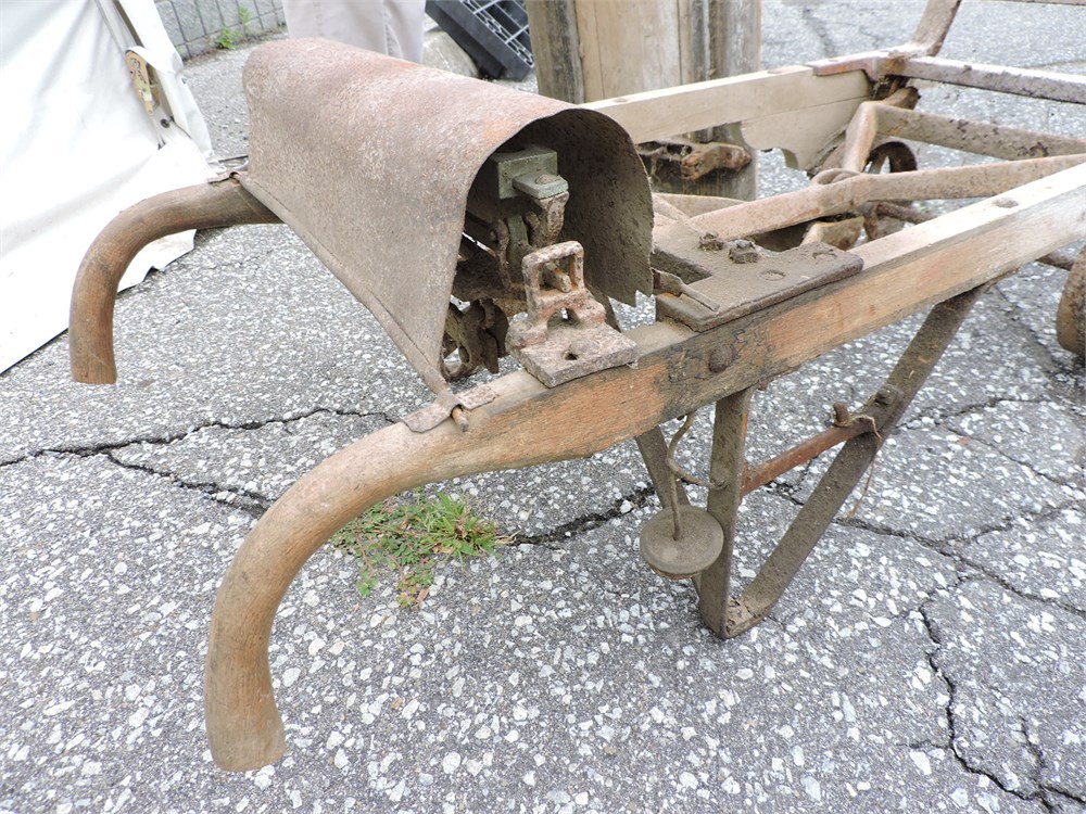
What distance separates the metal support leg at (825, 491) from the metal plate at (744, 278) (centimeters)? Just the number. 27.6
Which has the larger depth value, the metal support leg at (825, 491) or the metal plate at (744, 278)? metal support leg
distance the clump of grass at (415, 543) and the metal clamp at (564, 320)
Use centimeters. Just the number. 48.0
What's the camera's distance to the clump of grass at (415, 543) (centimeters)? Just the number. 110.9
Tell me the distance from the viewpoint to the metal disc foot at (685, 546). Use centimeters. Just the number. 85.4
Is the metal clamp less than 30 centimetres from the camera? No
